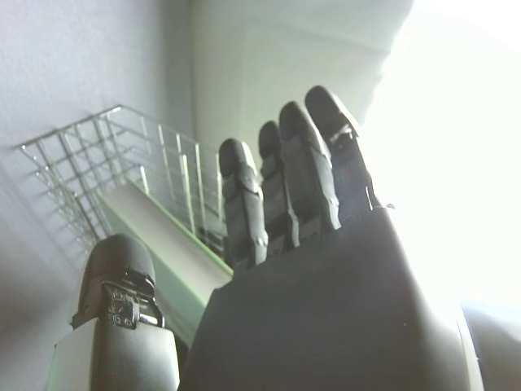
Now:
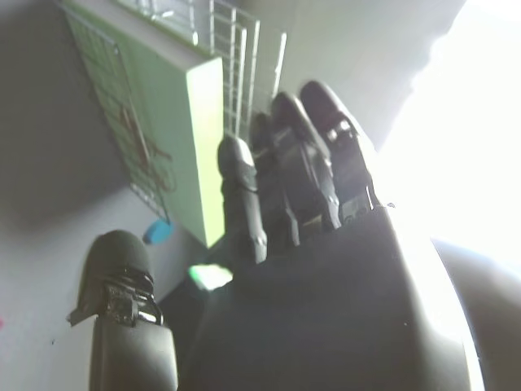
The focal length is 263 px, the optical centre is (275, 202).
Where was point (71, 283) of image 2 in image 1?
[47, 377]
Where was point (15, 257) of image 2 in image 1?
out of view
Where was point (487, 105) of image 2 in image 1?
[412, 171]
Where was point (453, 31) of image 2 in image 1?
[369, 119]
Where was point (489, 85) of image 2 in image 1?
[410, 156]
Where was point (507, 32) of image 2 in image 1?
[413, 117]
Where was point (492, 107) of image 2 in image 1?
[416, 172]
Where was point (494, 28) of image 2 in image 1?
[402, 115]
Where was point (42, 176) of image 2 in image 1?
[16, 286]
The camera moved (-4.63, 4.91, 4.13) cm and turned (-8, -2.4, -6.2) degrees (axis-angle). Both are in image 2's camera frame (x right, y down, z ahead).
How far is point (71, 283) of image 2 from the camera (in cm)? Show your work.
In image 1: (47, 377)
Lens distortion: too large to triangulate
Depth by eye ≈ 39.6 cm
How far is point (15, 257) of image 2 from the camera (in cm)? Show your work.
In image 1: out of view, so can't triangulate
Depth by eye ≈ 29.2 cm
